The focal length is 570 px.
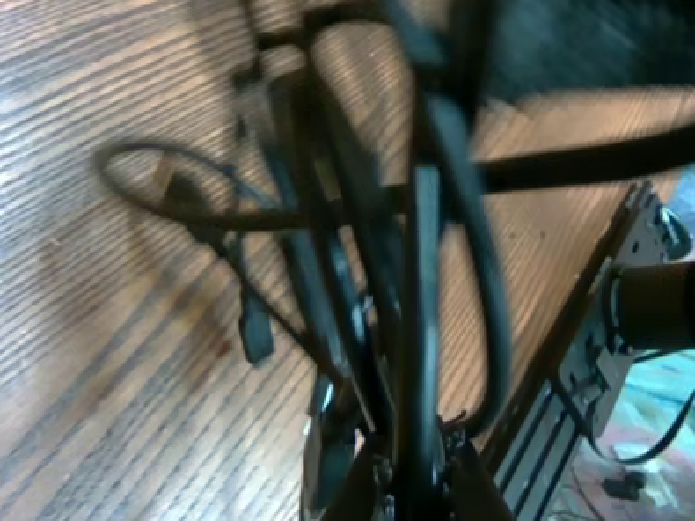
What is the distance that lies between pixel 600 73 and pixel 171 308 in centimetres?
20.5

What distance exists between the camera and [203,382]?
0.25m

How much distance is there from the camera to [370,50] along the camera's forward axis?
32.8 cm

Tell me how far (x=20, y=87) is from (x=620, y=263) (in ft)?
1.27

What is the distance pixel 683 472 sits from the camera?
127.3cm

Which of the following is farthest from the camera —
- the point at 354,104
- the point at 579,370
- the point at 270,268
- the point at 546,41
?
the point at 579,370

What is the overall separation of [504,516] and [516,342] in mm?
326

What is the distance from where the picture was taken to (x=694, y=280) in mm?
341

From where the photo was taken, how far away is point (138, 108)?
247 millimetres

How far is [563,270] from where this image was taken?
1.372 feet

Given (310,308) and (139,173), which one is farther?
(310,308)

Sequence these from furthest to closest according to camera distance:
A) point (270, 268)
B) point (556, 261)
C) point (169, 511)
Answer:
point (556, 261)
point (270, 268)
point (169, 511)

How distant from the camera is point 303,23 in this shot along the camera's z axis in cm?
30.2

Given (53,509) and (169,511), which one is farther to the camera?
(169,511)

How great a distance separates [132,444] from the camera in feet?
0.76

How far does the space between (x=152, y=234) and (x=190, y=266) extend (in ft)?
0.07

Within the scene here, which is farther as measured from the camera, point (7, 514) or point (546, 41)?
point (7, 514)

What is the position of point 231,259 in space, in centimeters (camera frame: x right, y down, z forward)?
(-5.0, 0.0, 26.3)

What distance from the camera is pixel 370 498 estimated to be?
0.07 meters

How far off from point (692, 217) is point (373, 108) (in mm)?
807

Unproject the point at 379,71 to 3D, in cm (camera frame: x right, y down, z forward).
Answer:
(1.9, -10.9, 33.0)

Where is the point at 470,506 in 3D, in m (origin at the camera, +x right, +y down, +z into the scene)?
(0.015, 0.029, 0.067)

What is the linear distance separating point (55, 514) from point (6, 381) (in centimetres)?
5.0
